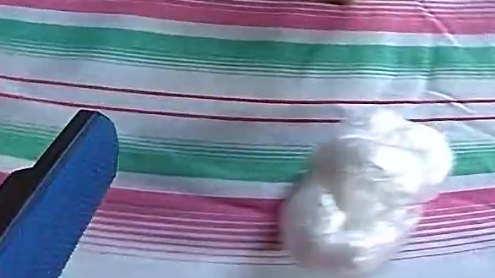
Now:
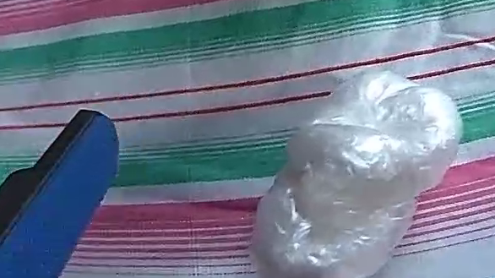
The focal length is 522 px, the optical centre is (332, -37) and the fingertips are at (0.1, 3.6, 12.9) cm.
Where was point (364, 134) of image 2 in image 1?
[392, 150]
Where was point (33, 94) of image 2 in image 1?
[44, 70]
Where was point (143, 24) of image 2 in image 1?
[169, 29]
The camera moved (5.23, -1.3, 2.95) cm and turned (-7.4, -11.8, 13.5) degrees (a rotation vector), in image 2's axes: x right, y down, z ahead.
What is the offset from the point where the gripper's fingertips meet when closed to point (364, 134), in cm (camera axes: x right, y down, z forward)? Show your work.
Same point in image 1: (392, 150)
Lens distortion: small
Corrected for the turn = (392, 150) rotated by (7.4, 11.8, -13.5) degrees = (536, 53)
Shift in x = 536 - 364 = 172 px
Pixels from centre = 536 - 332 = 204 px
Depth = (focal length × move right - pixels from centre × move ahead) / shift = (522 × 5.23 - 204 × 2.95) / 172 = (2730.06 - 601.8) / 172 = 2128.26 / 172 = 12.4 cm
Right of the camera = (x - centre x) × depth / focal length = (364 - 332) × 12.4 / 522 = 0.8 cm
Down from the camera = (y - centre y) × depth / focal length = (134 - (-37)) × 12.4 / 522 = 4.1 cm
Offset = (right, down, depth) - fingertips = (0.8, 4.1, 12.4) - (0.1, 3.6, 12.9) = (0.7, 0.5, -0.5) cm
Between the fingers? yes
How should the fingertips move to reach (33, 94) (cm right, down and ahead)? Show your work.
Same point in image 1: (44, 70)
Lens distortion: too large to triangulate
Estimated depth ≈ 17.2 cm
Right of the camera ≈ -11.5 cm
Down from the camera ≈ 5.0 cm
Offset = (right, down, depth) - fingertips = (-11.5, 5.0, 17.2) - (0.1, 3.6, 12.9) = (-11.6, 1.4, 4.3) cm
Between the fingers? no
